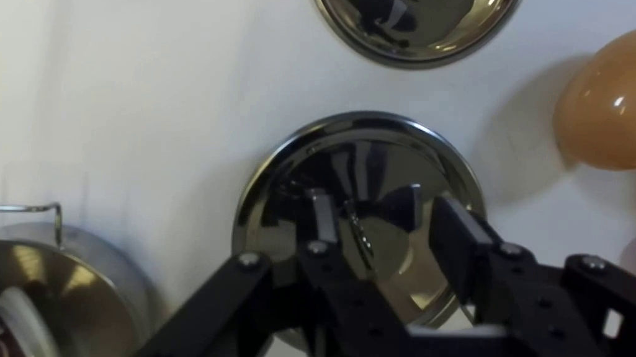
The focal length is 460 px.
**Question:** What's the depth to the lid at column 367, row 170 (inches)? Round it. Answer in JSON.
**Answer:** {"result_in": 7}

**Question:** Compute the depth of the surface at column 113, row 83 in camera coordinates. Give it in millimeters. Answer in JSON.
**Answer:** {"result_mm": 178}

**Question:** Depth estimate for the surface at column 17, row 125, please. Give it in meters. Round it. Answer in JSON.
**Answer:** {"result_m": 0.18}

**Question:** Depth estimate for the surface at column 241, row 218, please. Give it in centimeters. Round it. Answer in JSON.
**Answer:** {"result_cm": 17}

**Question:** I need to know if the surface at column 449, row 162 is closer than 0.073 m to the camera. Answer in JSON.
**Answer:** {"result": false}

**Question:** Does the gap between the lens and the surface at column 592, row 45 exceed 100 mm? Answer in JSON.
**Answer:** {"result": true}

